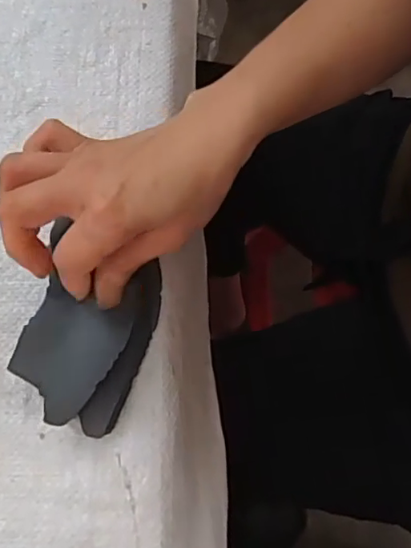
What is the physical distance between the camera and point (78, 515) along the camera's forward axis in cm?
30.8

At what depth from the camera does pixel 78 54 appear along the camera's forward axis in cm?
35.3

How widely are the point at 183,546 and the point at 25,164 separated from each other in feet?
0.74

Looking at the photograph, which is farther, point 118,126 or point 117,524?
point 118,126

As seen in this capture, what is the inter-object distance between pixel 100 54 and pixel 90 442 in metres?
0.25

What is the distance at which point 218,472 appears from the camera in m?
0.36

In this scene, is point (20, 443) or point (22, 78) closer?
point (20, 443)

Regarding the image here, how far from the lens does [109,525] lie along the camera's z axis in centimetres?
30.8

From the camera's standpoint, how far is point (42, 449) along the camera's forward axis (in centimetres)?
31.2

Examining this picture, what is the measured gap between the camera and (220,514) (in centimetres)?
35.4

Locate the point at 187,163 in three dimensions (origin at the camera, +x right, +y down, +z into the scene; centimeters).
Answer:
(-0.9, -5.6, 25.6)

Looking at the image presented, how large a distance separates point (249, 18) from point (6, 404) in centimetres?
109.5

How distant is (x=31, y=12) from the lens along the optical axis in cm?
35.7

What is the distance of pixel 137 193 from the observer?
251 mm

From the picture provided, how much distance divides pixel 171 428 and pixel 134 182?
148mm

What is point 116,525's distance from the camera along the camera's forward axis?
0.31 m

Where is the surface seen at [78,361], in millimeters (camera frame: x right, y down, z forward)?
(-68, 44, 295)

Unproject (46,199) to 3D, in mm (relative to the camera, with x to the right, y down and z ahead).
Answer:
(-79, -38, 259)

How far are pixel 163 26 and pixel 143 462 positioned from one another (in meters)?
0.28

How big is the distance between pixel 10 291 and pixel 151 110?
0.482 ft
